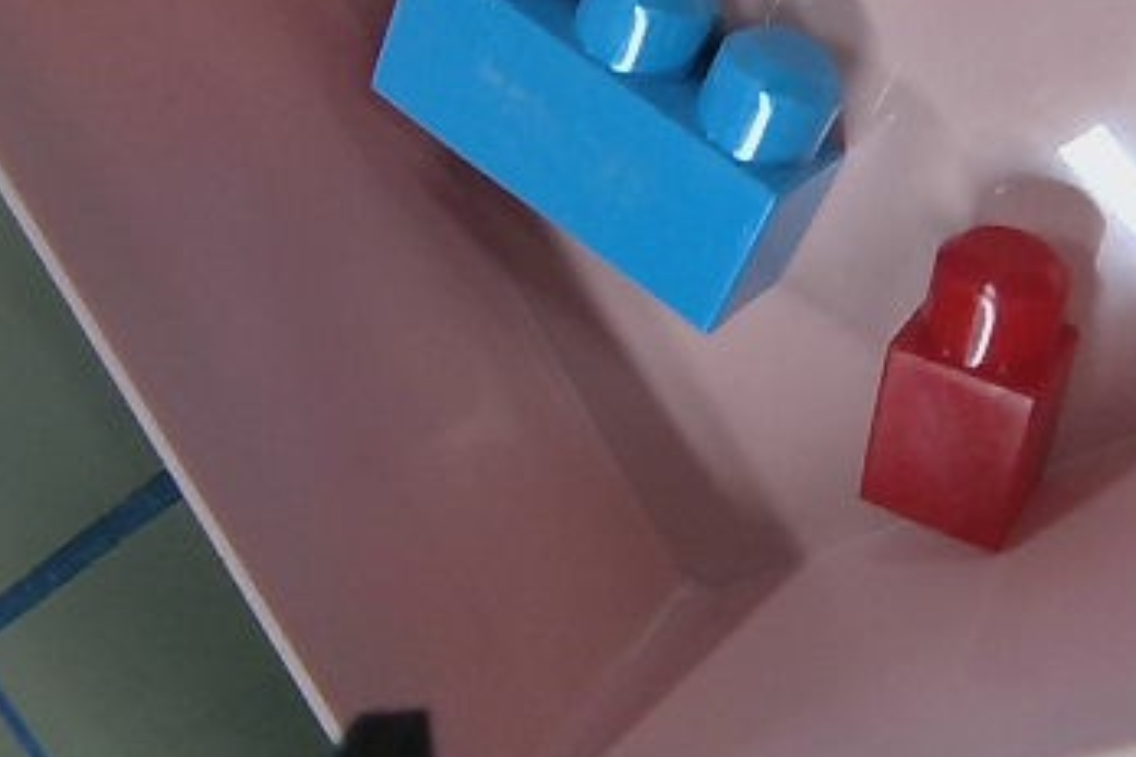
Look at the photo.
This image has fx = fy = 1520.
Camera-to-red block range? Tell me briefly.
I'd estimate 11.6 inches.

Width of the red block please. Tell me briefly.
Just about 1.4 inches.

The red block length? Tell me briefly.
It comes to about 2.4 inches.

